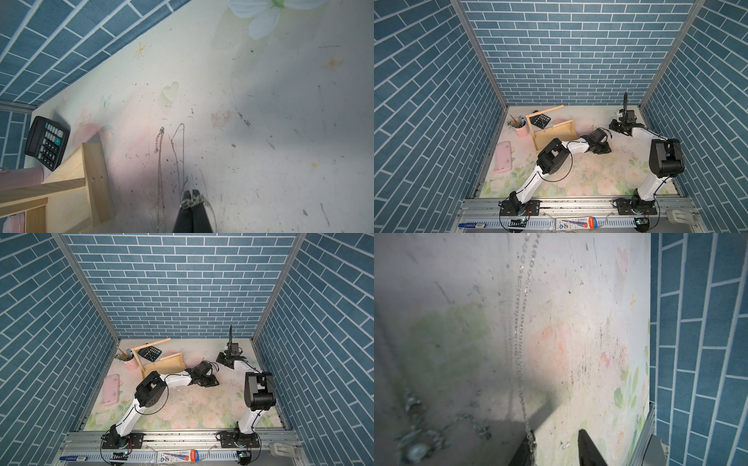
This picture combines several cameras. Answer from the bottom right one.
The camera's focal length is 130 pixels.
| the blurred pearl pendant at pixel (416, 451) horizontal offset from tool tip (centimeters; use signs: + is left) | 5.9 |
